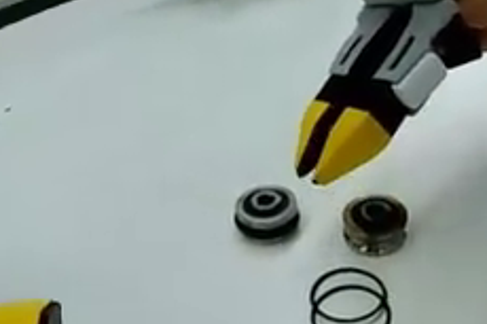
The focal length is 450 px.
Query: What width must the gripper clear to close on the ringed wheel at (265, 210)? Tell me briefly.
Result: 1.7 inches wide.
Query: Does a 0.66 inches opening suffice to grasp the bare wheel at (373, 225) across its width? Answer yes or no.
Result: no
